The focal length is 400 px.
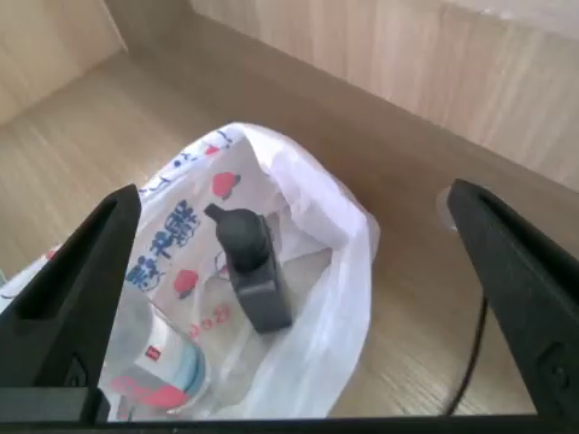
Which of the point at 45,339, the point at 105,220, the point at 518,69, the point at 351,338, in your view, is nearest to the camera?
the point at 45,339

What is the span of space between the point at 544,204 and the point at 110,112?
1.865ft

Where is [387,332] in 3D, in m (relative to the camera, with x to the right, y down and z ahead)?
(0.084, 0.101, 0.349)

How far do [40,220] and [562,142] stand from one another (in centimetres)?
57.0

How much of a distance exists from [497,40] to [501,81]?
0.039 meters

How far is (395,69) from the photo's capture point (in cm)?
46.4

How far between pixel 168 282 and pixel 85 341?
0.963ft

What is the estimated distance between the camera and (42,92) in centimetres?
58.9

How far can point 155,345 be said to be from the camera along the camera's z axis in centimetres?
21.4

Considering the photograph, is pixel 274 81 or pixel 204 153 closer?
pixel 204 153

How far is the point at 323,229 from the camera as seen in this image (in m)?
0.369

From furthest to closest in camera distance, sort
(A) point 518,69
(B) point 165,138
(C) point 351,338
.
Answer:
(B) point 165,138 > (A) point 518,69 > (C) point 351,338

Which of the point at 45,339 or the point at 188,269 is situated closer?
the point at 45,339

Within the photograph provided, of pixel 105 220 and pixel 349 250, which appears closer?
pixel 105 220

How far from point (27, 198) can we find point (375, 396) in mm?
474

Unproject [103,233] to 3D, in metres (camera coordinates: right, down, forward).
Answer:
(-0.048, 0.004, 0.097)

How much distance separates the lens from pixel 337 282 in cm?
33.8

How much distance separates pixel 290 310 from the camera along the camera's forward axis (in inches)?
13.56

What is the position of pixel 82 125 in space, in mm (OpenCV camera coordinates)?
(-308, -135, 560)

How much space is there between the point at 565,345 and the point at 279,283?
0.220 m

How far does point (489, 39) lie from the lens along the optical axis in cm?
36.7

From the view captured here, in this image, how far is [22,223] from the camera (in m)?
0.462

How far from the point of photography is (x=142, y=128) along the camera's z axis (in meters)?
0.542
